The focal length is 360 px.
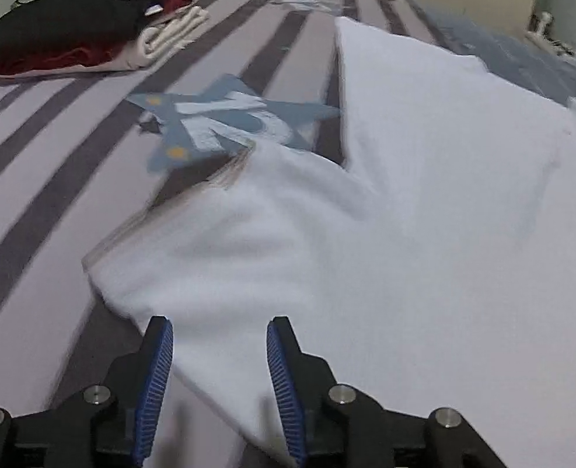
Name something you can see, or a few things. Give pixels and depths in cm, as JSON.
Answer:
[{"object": "bed", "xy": [7, 177], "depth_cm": 23.7}]

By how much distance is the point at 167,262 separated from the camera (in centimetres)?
19.3

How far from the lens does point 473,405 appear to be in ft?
0.548

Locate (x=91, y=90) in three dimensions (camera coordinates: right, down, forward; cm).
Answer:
(-21.9, -16.8, 34.2)

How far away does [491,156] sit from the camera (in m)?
0.341

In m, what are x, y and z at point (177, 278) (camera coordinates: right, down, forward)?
(-0.061, 0.025, 0.191)

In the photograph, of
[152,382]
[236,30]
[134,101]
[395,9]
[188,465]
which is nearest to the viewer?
[152,382]

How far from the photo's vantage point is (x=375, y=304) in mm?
203

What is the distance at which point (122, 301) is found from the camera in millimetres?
180

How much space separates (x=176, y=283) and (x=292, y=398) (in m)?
0.124

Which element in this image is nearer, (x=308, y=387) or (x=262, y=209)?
(x=308, y=387)

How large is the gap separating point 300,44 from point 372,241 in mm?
387

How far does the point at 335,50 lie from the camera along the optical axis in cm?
48.5

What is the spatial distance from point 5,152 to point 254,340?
0.296 m

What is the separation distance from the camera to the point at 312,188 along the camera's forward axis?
0.781 ft

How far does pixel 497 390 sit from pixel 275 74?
0.385 metres

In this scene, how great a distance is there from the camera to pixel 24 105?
0.318 meters

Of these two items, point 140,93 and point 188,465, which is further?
point 140,93
